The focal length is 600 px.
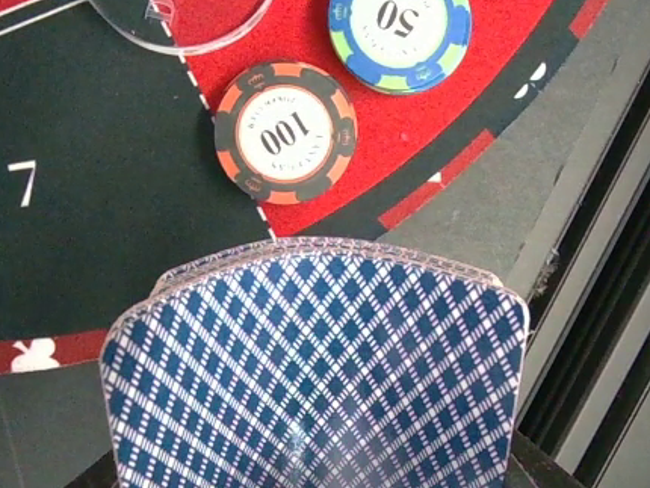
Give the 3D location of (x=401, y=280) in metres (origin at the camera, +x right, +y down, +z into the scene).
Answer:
(0.009, 0.005, 0.074)

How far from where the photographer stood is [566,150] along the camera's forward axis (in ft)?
0.63

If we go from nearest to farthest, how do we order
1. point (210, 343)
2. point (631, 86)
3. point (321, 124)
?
point (210, 343), point (321, 124), point (631, 86)

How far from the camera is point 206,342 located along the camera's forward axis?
7.2 centimetres

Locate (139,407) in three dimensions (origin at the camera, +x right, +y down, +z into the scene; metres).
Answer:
(-0.022, 0.020, 0.072)

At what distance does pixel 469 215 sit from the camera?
7.52 inches

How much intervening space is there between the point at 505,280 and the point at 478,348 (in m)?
0.12

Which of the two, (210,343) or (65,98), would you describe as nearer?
(210,343)

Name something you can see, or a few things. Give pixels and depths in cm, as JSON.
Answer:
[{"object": "undealt deck", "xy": [316, 410], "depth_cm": 7.9}]

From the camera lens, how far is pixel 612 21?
0.19 meters

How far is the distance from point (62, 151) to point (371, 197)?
0.09 m

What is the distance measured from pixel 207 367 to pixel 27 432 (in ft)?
0.48

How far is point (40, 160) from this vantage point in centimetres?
17.7

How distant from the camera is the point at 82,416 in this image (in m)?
0.19

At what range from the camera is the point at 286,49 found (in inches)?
7.07

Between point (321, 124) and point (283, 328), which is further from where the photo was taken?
point (321, 124)

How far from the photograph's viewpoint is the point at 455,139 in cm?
18.7

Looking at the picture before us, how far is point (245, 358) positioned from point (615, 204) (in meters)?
0.17
